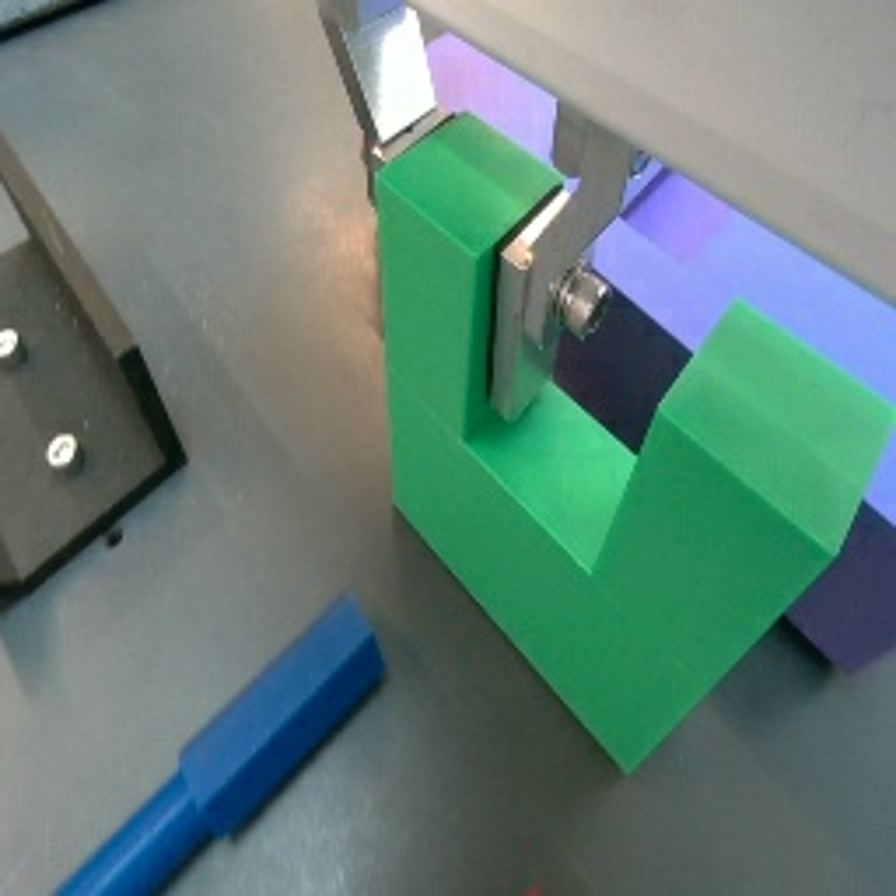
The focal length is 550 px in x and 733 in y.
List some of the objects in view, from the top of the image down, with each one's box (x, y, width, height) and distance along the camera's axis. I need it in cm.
- purple plastic block: [430, 35, 466, 637]; 21.2 cm
- black metal bracket: [0, 136, 186, 462]; 19.7 cm
- blue plastic rod: [60, 598, 325, 298]; 14.7 cm

